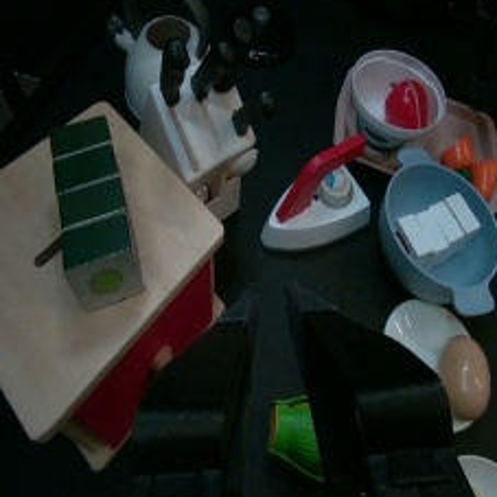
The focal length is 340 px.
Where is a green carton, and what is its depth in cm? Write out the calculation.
Position in the image: (88, 209)
Edge pixels: (59, 221), (125, 206)
Size in the image = sqrt((125 - 59)^2 + (221 - 206)^2) = 68 px
Actual size: about 3.7 cm
Depth = focal length * actual size / size in the image = 340 * 3.7 / 68 = 18.5 cm
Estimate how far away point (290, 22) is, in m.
0.55
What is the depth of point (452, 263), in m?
0.34
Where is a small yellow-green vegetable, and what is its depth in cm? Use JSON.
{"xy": [296, 425], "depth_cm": 26.3}
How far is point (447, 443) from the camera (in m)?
0.07
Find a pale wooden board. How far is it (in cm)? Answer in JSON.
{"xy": [36, 336], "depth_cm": 21.0}
